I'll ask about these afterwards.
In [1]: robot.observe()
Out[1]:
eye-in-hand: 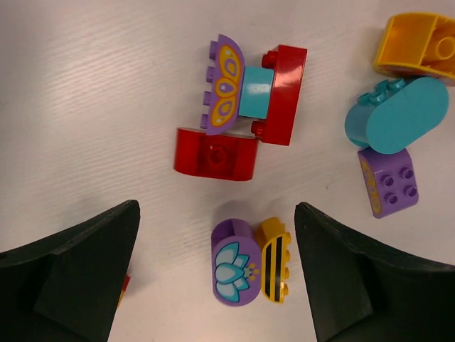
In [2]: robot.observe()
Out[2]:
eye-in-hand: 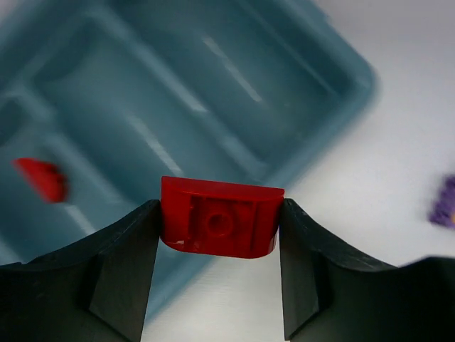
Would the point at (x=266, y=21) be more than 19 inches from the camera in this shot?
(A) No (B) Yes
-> (A) No
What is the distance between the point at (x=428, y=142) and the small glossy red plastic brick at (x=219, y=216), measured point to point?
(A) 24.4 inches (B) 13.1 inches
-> (B) 13.1 inches
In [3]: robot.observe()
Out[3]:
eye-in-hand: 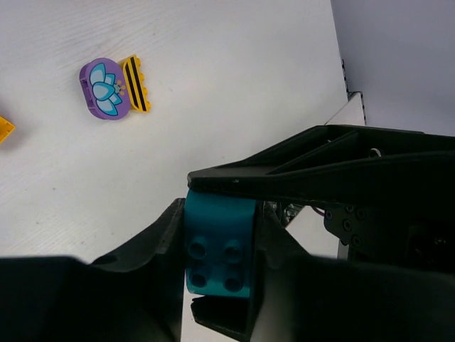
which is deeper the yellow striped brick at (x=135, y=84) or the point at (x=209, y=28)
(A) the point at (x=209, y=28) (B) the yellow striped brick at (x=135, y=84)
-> (A) the point at (x=209, y=28)
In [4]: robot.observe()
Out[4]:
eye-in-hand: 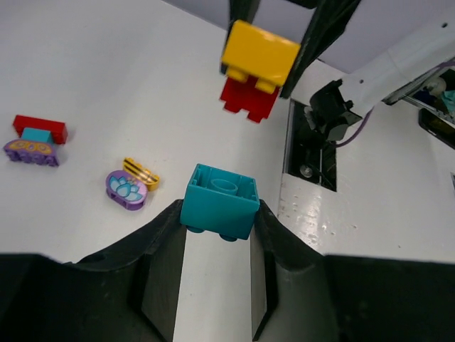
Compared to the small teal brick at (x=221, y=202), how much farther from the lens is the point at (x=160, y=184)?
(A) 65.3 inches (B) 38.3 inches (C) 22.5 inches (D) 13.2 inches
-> (D) 13.2 inches
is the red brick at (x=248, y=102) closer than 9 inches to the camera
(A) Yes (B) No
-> (A) Yes
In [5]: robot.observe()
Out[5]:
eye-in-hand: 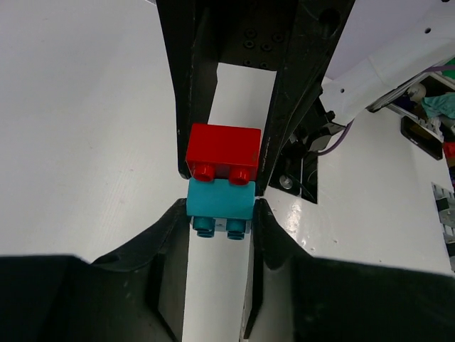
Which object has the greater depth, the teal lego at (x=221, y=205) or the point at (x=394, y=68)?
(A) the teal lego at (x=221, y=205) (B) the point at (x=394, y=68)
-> (B) the point at (x=394, y=68)
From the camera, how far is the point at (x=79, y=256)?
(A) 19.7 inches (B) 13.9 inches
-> (B) 13.9 inches
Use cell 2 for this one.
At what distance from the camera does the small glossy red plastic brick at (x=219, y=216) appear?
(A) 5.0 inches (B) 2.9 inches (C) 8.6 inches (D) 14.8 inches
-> (A) 5.0 inches
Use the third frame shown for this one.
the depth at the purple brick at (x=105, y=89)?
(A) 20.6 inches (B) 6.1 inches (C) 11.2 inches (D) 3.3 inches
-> (C) 11.2 inches
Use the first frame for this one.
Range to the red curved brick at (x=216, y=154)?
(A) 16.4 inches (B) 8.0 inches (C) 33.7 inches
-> (B) 8.0 inches
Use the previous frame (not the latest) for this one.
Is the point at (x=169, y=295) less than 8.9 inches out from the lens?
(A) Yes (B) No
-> (A) Yes
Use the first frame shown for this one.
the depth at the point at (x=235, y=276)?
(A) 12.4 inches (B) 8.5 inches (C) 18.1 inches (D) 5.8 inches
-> (B) 8.5 inches
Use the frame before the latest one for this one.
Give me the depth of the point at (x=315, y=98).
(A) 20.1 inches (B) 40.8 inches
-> (A) 20.1 inches
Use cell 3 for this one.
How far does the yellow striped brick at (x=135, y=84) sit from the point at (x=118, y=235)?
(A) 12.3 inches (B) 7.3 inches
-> (B) 7.3 inches
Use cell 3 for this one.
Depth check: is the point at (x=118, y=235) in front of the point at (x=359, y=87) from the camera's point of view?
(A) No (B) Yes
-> (B) Yes
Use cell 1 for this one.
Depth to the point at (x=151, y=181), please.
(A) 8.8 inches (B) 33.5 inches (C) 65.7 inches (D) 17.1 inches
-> (A) 8.8 inches
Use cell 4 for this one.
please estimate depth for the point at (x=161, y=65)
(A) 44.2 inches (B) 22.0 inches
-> (B) 22.0 inches
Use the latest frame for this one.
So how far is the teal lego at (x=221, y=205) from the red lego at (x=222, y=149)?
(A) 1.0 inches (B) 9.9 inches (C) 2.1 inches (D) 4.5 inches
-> (A) 1.0 inches
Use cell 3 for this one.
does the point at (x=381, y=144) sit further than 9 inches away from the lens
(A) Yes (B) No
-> (B) No
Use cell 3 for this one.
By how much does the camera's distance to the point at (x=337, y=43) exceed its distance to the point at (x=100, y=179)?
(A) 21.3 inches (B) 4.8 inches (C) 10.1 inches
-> (C) 10.1 inches
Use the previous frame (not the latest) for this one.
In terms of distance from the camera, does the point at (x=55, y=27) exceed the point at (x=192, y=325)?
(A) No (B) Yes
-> (B) Yes
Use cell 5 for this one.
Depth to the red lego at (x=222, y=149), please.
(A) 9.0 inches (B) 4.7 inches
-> (B) 4.7 inches
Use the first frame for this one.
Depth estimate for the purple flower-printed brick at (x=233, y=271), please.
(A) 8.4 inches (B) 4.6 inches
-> (A) 8.4 inches
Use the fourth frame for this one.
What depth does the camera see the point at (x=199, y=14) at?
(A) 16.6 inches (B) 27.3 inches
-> (B) 27.3 inches
